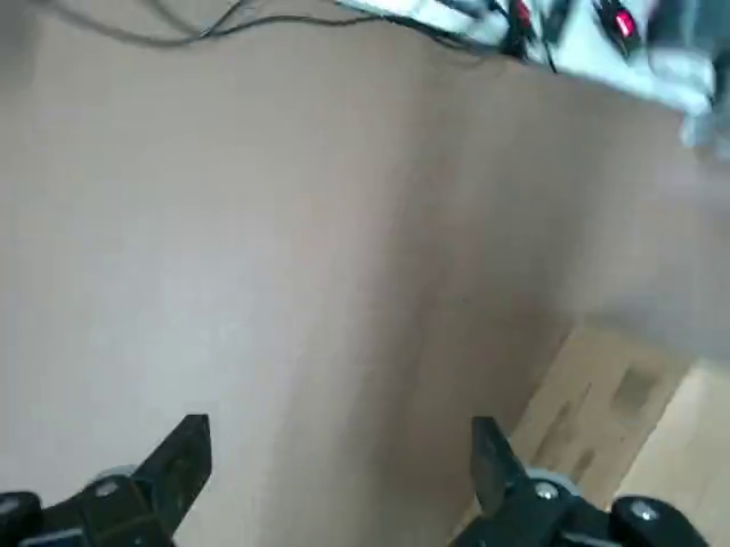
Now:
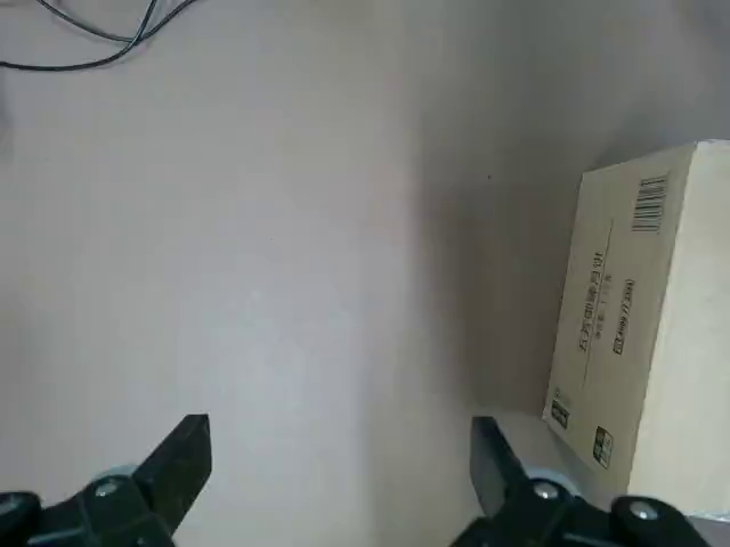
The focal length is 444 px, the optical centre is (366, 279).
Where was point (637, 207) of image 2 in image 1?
[620, 385]
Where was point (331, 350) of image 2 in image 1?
[288, 405]
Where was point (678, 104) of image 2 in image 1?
[676, 288]
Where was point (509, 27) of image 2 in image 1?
[560, 165]
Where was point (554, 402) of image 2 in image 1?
hidden
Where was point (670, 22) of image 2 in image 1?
[693, 215]
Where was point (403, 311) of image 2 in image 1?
[370, 390]
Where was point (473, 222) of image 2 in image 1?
[465, 330]
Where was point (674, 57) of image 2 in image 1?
[686, 246]
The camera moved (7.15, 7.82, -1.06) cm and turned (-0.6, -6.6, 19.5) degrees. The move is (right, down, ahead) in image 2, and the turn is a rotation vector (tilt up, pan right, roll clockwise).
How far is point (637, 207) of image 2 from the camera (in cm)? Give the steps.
Match in image 1: (620, 385)
Lens distortion: small
Without the rotation = (620, 385) rotated by (0.6, 6.6, -19.5) degrees = (714, 282)
Parallax in x = 714 - 637 = 77 px
Pixels from centre = 714 - 366 = 348 px
Depth = (focal length * move right - pixels from centre * move ahead) / parallax = (444 * 7.15 - 348 * (-1.06)) / 77 = (3174.6 - (-368.88)) / 77 = 3543.48 / 77 = 46.0 cm
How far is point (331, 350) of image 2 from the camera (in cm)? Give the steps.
Match in image 1: (288, 405)
Lens distortion: small
Without the rotation = (288, 405) rotated by (0.6, 6.6, -19.5) degrees = (384, 409)
Parallax in y = 409 - 350 = 59 px
Pixels from centre = 409 - 279 = 130 px
Depth = (focal length * move down - pixels from centre * move ahead) / parallax = (444 * 7.82 - 130 * (-1.06)) / 59 = (3472.08 - (-137.8)) / 59 = 3609.88 / 59 = 61.2 cm
